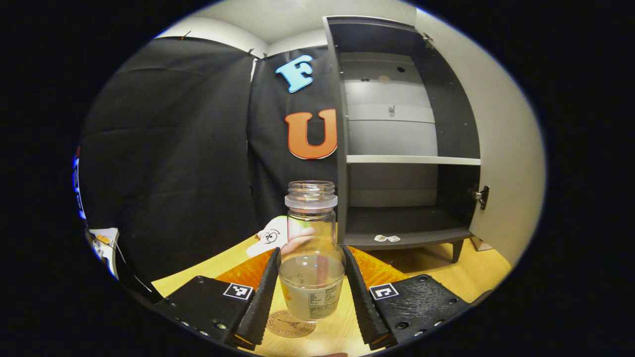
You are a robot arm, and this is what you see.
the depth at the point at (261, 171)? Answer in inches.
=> Somewhere near 35 inches.
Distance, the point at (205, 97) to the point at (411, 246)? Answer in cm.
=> It comes to 112 centimeters.
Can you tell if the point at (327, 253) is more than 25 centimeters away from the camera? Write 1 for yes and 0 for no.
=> 0
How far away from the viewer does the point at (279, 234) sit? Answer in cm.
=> Close to 49 centimeters.
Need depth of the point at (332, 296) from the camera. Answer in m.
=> About 0.10 meters.
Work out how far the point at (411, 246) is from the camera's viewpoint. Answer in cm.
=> Roughly 27 centimeters.
